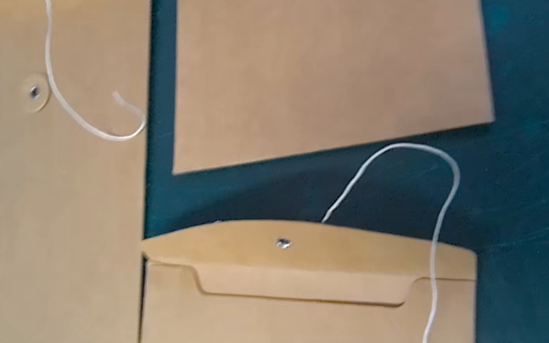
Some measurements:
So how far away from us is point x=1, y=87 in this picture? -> 34.8 cm
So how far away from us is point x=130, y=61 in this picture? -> 30.7 cm
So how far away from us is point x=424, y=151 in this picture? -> 22.2 cm
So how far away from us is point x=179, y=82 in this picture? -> 28.8 cm
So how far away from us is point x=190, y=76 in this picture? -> 28.7 cm
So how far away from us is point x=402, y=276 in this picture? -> 21.1 cm
